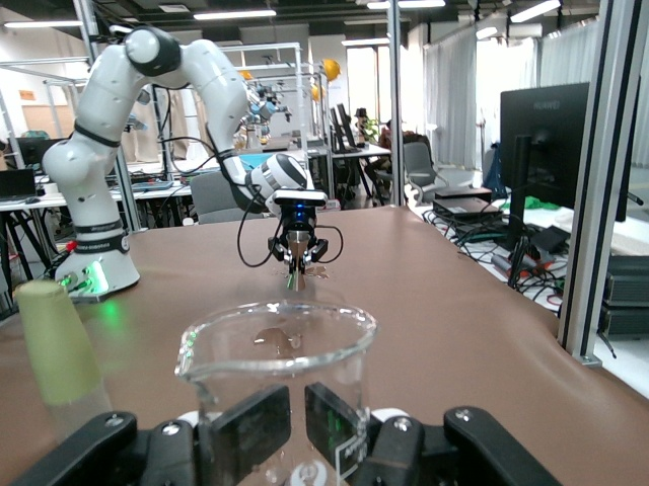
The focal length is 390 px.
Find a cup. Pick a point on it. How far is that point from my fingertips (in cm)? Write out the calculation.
Where the fingertips would meet: pixel (300, 387), depth: about 16.4 cm
Cup: pixel (276, 372), depth: about 10.0 cm
Forward = object depth - fingertip depth = 10.0 - 16.4 = -6.4 cm
Right of the fingertips: about -0.2 cm
Down from the fingertips: about -2.7 cm
Total distance = sqrt(forward^2 + right^2 + down^2) = sqrt((-6.4)^2 + (-0.2)^2 + (-2.7)^2) = 6.9 cm
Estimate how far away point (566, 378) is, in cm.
60.1
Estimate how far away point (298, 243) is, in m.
0.90
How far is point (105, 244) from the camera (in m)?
1.01
